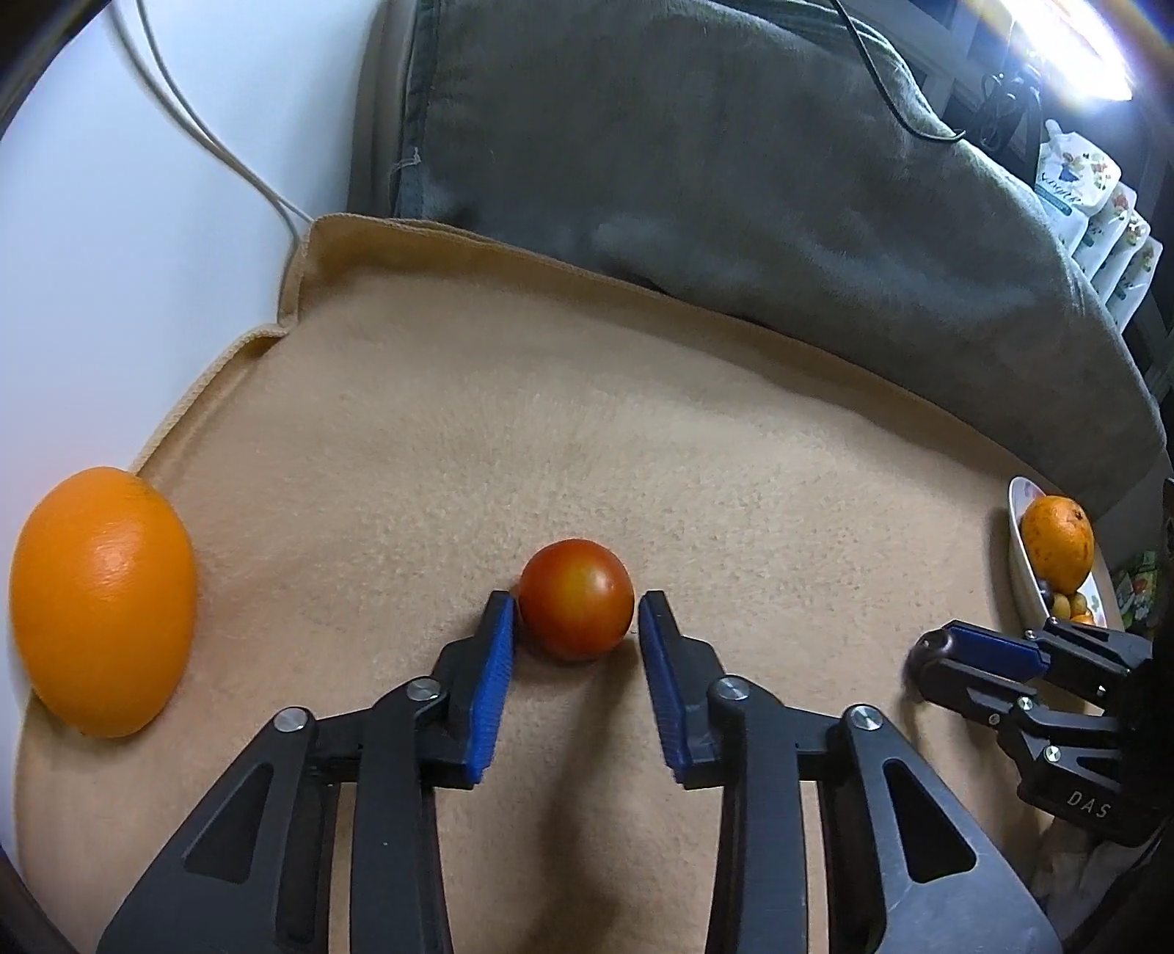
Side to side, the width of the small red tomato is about 3.0 cm.
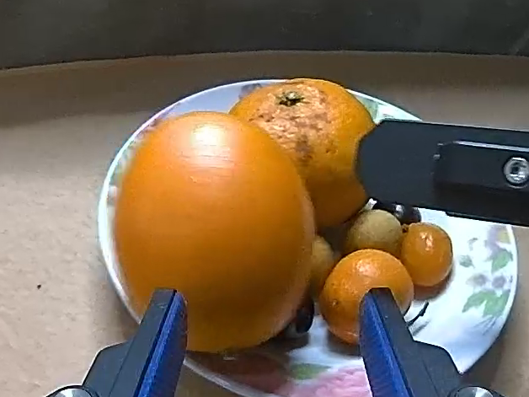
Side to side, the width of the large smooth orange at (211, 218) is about 6.2 cm.
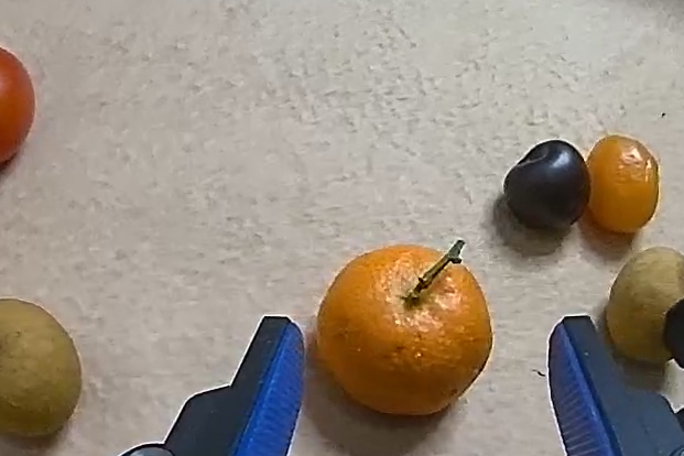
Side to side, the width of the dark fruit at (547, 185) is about 2.5 cm.
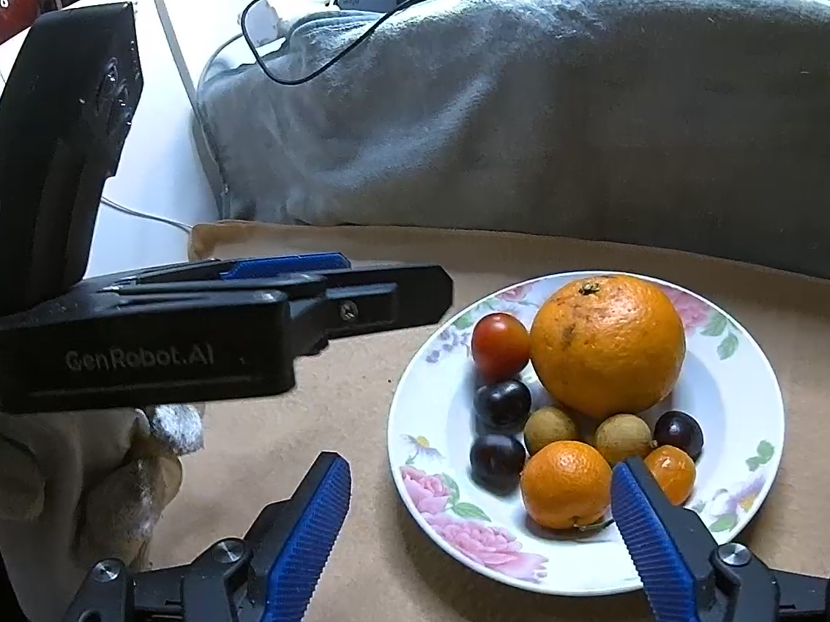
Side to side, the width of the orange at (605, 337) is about 7.0 cm.
